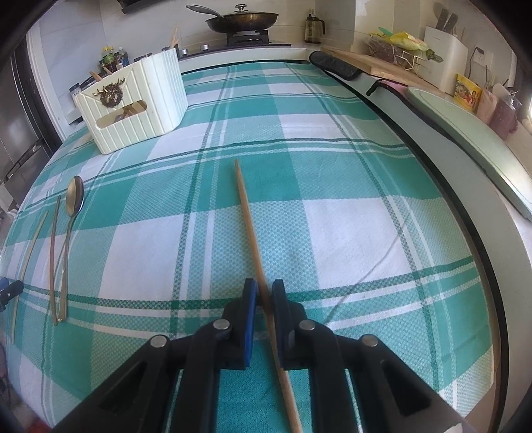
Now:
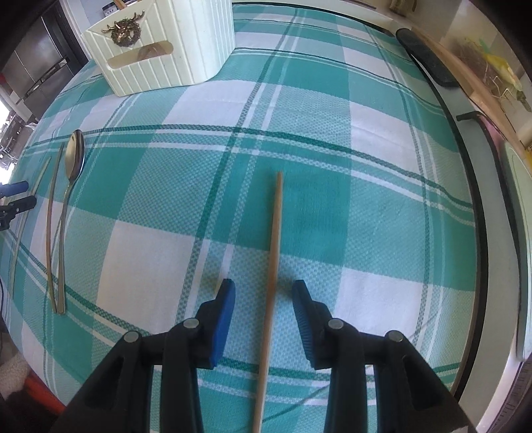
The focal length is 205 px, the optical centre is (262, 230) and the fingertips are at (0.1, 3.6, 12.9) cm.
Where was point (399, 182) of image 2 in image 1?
[328, 146]
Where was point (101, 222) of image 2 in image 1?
[104, 231]
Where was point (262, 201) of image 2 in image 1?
[228, 181]
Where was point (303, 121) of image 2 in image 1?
[246, 134]
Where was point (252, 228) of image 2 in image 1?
[225, 197]
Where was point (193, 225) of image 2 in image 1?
[181, 207]
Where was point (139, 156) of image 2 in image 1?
[132, 182]
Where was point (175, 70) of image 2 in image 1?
[149, 124]
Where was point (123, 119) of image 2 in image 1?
[113, 166]
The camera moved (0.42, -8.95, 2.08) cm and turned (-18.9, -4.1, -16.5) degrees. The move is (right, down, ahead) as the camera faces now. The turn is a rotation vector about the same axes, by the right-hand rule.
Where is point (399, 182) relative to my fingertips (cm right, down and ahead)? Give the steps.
Match in image 1: (328, 146)
Lens distortion: significant, but it mostly cancels in the depth
With the camera's turn undone = (328, 146) rotated by (18.9, 4.1, 16.5) degrees = (398, 80)
Parallax in y = 80 - 182 = -102 px
Pixels from centre = 80 - 230 = -150 px
Depth = (focal length · move down - pixels from centre · move ahead) / parallax = (205 · (-8.95) - (-150) · 2.08) / (-102) = (-1834.75 - (-312)) / (-102) = -1522.75 / (-102) = 14.9 cm
Right of the camera ≈ 12.2 cm
Down from the camera ≈ -4.3 cm
Offset = (right, down, depth) - fingertips = (12.2, -4.3, 14.9) - (0.1, 3.6, 12.9) = (12.1, -7.9, 2.0) cm
Would closing now pinch that exact spot? no
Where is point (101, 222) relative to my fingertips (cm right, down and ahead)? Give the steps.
Match in image 1: (104, 231)
Lens distortion: too large to triangulate
Estimated depth ≈ 13.7 cm
Right of the camera ≈ -14.0 cm
Down from the camera ≈ -0.7 cm
Offset = (right, down, depth) - fingertips = (-14.0, -0.7, 13.7) - (0.1, 3.6, 12.9) = (-14.1, -4.3, 0.8) cm
Would closing now pinch that exact spot? no
